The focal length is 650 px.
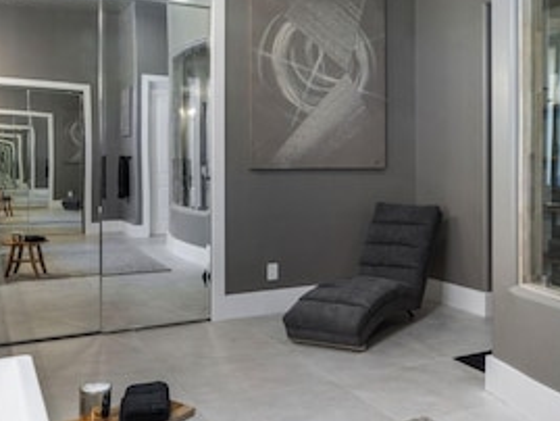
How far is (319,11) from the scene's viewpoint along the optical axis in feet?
16.2

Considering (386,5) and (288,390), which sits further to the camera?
(386,5)

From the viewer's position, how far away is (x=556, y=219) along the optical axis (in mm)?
3056

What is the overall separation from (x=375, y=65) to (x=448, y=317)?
81.0 inches

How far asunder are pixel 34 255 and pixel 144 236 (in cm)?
67

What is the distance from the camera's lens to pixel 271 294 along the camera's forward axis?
5010 millimetres

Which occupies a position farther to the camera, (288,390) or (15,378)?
(288,390)

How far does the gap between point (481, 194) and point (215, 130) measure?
201 centimetres

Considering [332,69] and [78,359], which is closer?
[78,359]

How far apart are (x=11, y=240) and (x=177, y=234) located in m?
1.02

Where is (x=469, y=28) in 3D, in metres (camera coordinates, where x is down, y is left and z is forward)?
(-1.39, -1.45, 4.71)

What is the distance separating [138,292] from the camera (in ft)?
15.7

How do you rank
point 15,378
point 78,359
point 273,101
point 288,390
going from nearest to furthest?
1. point 15,378
2. point 288,390
3. point 78,359
4. point 273,101

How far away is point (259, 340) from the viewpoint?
14.3ft

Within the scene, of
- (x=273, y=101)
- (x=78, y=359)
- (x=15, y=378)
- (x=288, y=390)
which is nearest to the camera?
(x=15, y=378)

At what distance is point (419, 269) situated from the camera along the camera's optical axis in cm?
474

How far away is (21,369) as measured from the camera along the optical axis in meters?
1.55

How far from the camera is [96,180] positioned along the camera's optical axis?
462 centimetres

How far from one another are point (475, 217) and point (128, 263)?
98.5 inches

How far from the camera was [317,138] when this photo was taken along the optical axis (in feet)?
16.5

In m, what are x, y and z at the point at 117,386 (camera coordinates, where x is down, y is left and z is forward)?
(0.87, 0.79, 3.62)

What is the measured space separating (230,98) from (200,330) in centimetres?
161

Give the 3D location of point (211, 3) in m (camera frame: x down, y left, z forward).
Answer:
(-1.49, 0.48, 4.67)
